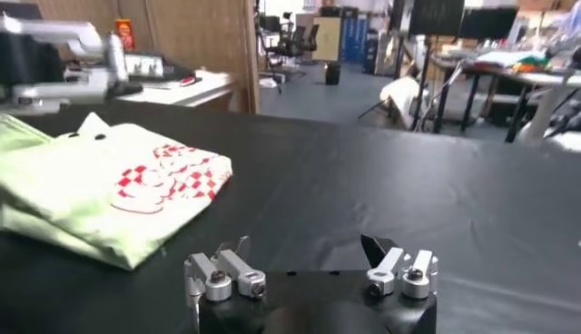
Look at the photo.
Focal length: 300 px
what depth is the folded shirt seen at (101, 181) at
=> 329 mm.
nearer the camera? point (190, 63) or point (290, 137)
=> Point (290, 137).
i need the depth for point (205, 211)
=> 369 mm.
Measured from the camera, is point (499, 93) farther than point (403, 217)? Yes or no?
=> Yes.
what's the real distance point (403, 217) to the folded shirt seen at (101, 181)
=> 354 mm.
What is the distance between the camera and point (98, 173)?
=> 338 mm.
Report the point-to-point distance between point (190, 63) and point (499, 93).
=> 3440 mm.
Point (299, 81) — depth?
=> 5366 mm.
